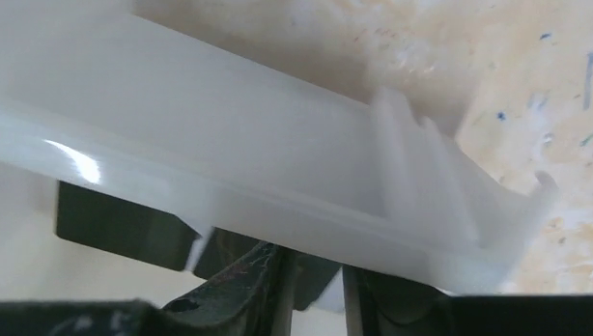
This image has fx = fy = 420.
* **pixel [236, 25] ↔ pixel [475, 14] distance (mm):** 92
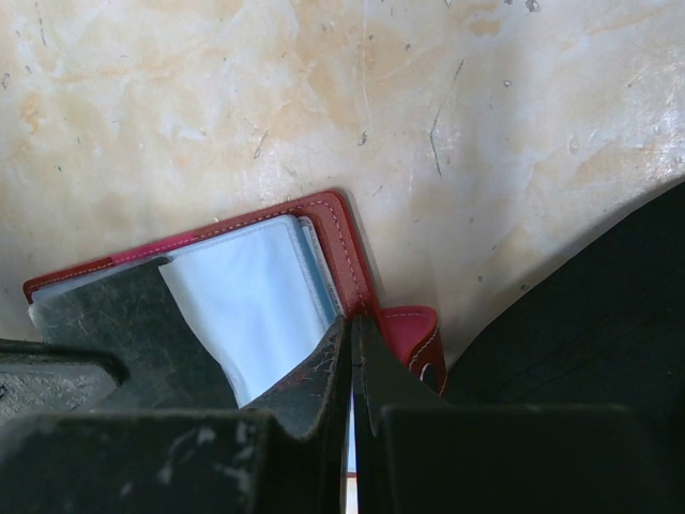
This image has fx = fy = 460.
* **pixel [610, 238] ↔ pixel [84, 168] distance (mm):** 180
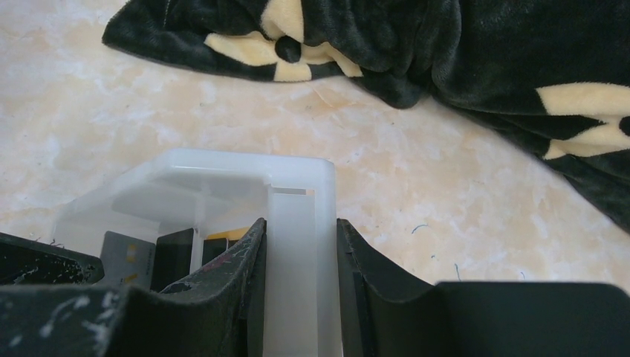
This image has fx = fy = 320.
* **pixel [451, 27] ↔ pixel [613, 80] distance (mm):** 126
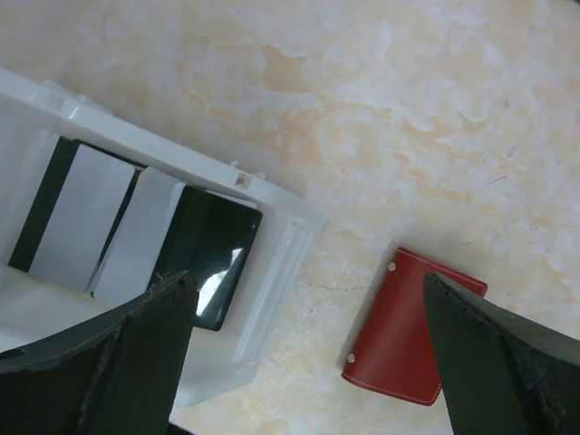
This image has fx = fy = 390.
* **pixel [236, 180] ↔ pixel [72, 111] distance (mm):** 77
